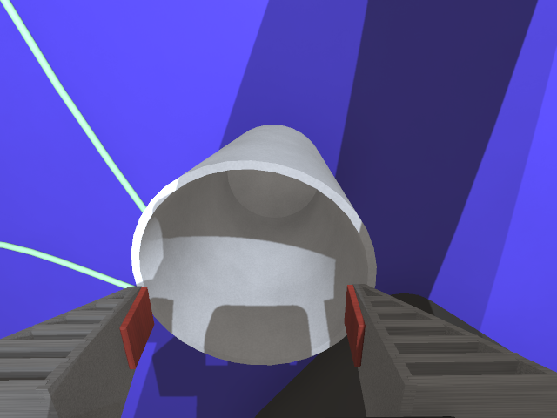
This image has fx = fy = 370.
Question: What's the as-the-crow-flies distance from the point at (156,354) to the cup seen at (254,252)? Roughly is fine.
Answer: 7 inches

Question: What distance is there between the point at (64,77) and the point at (345,218)? Roughly is fine.
Answer: 7 inches

Question: Find the distance between the point at (77,155) and the point at (42,121). Roughly is fine.
Answer: 1 inch

Question: Is distance camera to the cup seen at (254,252) smaller than 10 inches?
Answer: yes

Question: What is the depth value of the point at (446,299)? Roughly is fine.
Answer: 11 inches

Question: Give me the range from the camera to the point at (64,77). Roughly is fine.
Answer: 9 inches

Question: how far away is the point at (156,354) from the camera in this shot
Roughly is fine.
Answer: 12 inches

Question: Determine whether the point at (77,155) is located at a distance greater than 6 inches from the camera.
Answer: yes

